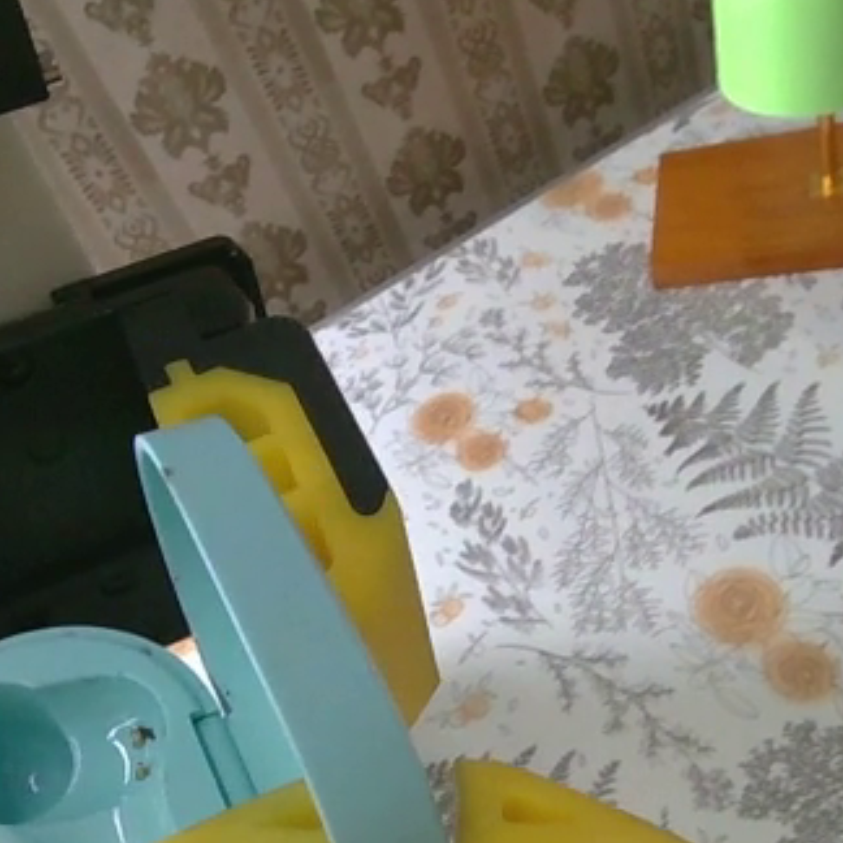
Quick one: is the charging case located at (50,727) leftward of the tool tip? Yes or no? yes
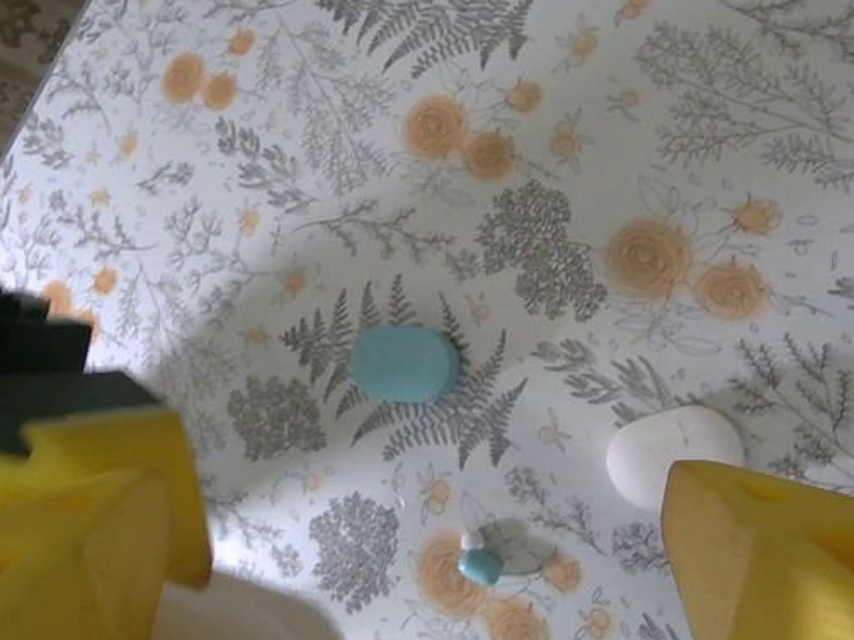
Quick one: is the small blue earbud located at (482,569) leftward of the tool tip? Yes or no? no
